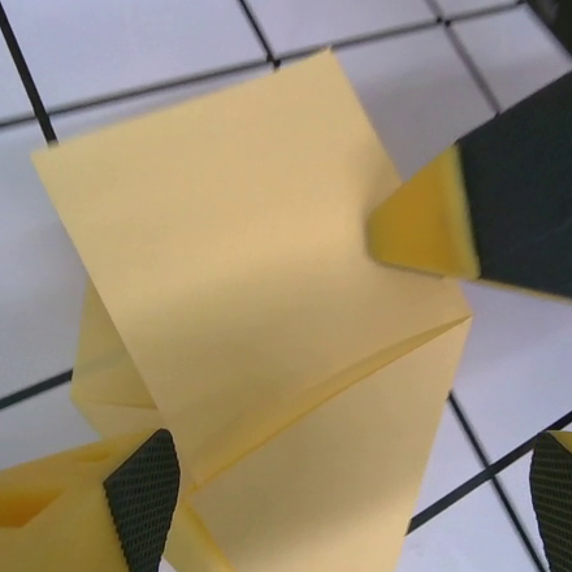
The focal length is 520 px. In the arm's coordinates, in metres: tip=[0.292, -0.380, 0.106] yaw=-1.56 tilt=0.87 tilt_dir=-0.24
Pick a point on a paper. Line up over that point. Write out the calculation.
Paper: pixel (243, 320)
Where the gripper would land: (299, 459)
Offset right in the image: about -0.018 m
Offset up in the image: about 0.036 m
Image right, in the arm's axes = (cos(yaw), sin(yaw)) = (cos(-1.56), sin(-1.56)) = (0.011, -1.000)
Image up, in the arm's axes = (-sin(yaw), cos(yaw)) = (1.000, 0.011)
Move = offset right * image right + offset up * image up = -0.018 * (0.011, -1.000) + 0.036 * (1.000, 0.011) = (0.036, 0.018) m
New position = tip + move = (0.292, -0.380) + (0.036, 0.018) = (0.328, -0.362) m
Length of the move = sqrt(0.036^2 + 0.018^2) = 0.040 m
Already lined up (within 0.02 m)? 0.040 >= 0.02, so no
